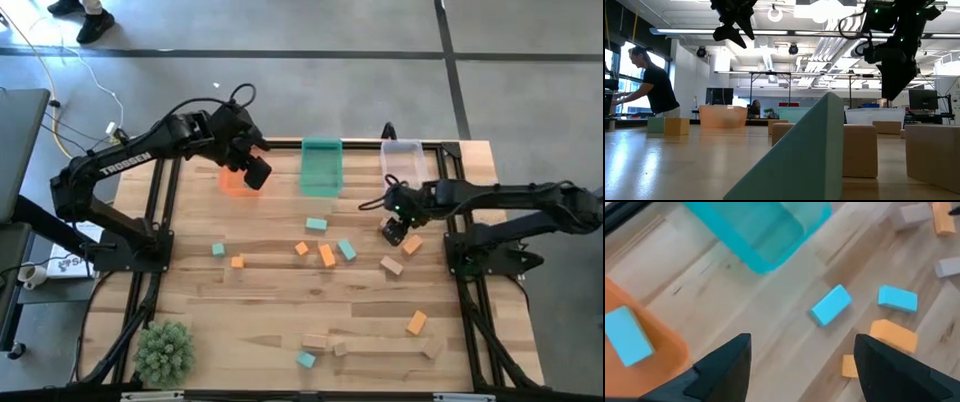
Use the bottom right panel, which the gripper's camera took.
Input: closest to cam between the teal bin located at (750,209) and the spot at pixel (892,369)?
Output: The spot at pixel (892,369), it seems.
Input: which is deeper the spot at pixel (882,317) or the spot at pixel (752,252)
Output: The spot at pixel (882,317) is deeper.
Input: Distance from the spot at pixel (752,252) to the spot at pixel (634,346) in cm?
Output: About 16.4 centimeters apart.
Input: From this vantage point, how far off is the spot at pixel (634,346) in cm?
Output: 28.2 centimeters.
Input: how much behind the spot at pixel (680,298) is the spot at pixel (933,354)
(Unit: cm)
Output: About 8.7 centimeters.
Input: What is the distance between the camera and the spot at pixel (647,233) in cm?
Output: Roughly 33.8 centimeters.
Input: How far apart are the teal bin located at (750,209) and the spot at pixel (933,354) in real space, point to point in cm?
Output: 36.5 centimeters or so.
Input: Distance of the spot at pixel (882,317) relative to the spot at pixel (680,298) in cm?
Output: Best guess: 29.6 centimeters.
